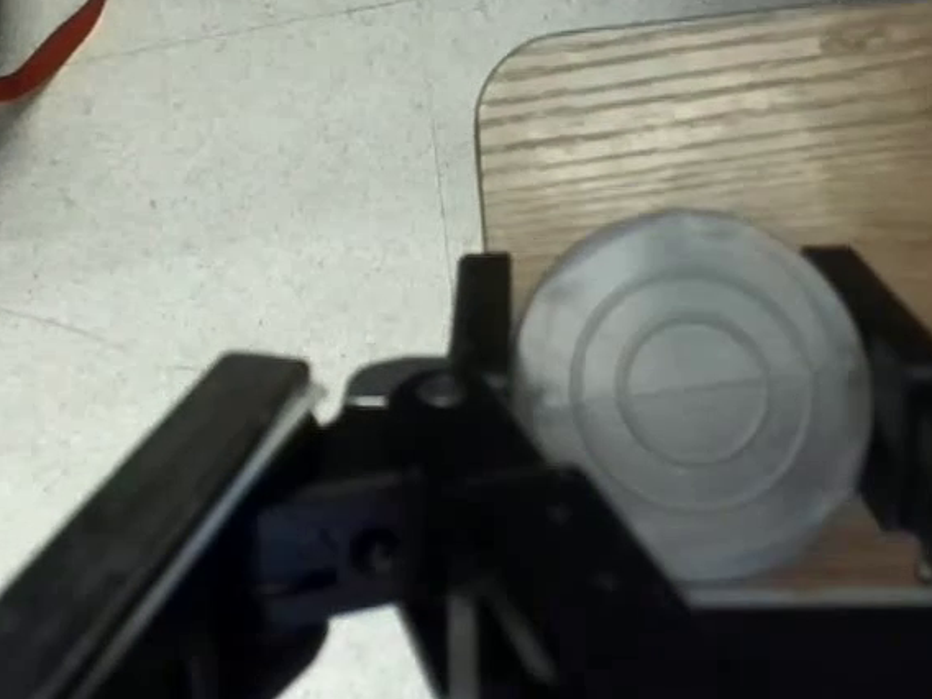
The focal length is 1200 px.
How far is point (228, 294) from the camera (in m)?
0.961
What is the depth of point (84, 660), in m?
0.085
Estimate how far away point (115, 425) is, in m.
0.964
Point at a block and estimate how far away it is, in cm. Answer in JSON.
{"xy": [694, 399], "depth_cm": 14.6}
